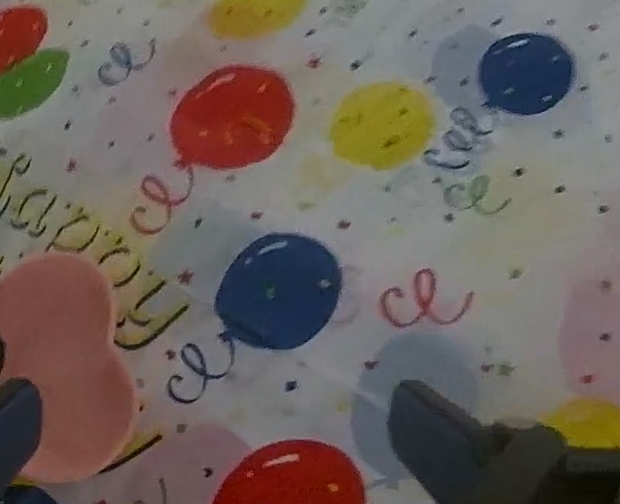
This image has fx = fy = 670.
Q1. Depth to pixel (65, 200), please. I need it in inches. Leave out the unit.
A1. 10

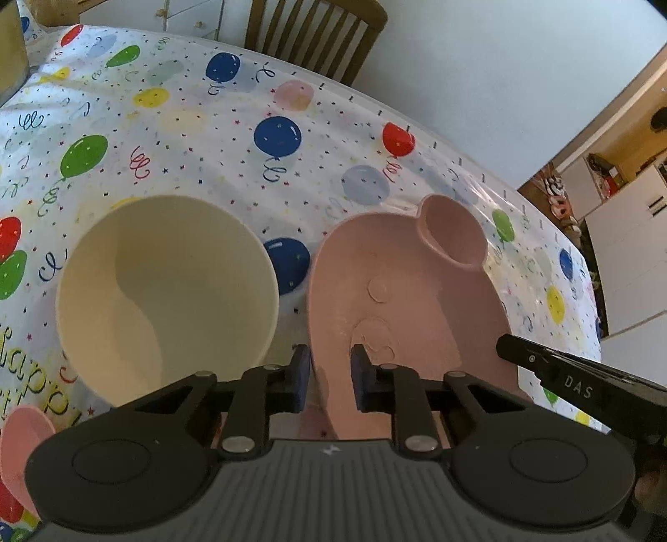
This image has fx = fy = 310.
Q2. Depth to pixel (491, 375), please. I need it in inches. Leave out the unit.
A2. 8

